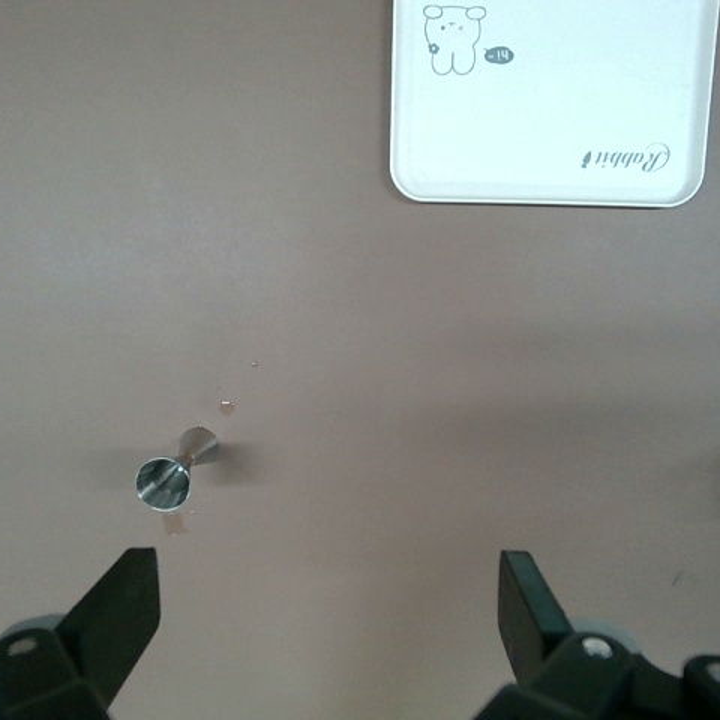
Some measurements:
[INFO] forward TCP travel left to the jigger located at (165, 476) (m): 0.331
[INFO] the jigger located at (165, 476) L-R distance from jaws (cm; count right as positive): -16.2
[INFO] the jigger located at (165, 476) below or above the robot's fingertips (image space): above
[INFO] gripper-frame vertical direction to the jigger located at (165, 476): down
